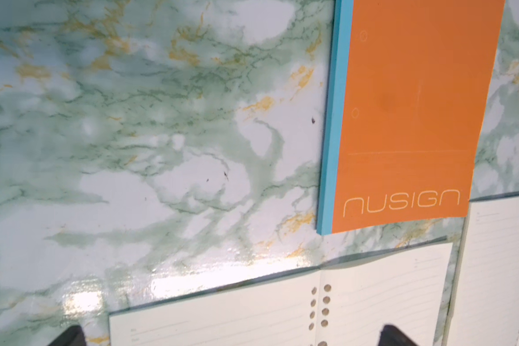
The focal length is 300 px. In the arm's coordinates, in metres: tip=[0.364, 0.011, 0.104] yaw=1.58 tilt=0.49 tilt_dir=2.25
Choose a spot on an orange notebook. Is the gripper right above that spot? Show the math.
Orange notebook: at (411, 85)
Where the gripper would land: (164, 237)
Offset right in the image ≈ 0.187 m
Offset up in the image ≈ 0.088 m
Image right, in the arm's axes = (cos(yaw), sin(yaw)) = (cos(1.58), sin(1.58)) = (-0.009, 1.000)
Image up, in the arm's axes = (-sin(yaw), cos(yaw)) = (-1.000, -0.009)
Move = offset right × image right + offset up × image up = 0.187 × (-0.009, 1.000) + 0.088 × (-1.000, -0.009) = (-0.090, 0.186) m
New position = tip + move = (0.364, 0.011) + (-0.090, 0.186) = (0.274, 0.197) m
Distance to move = √((-0.090)² + 0.186²) = 0.207 m
Lined up (within 0.02 m)? 0.207 ≥ 0.02, so no
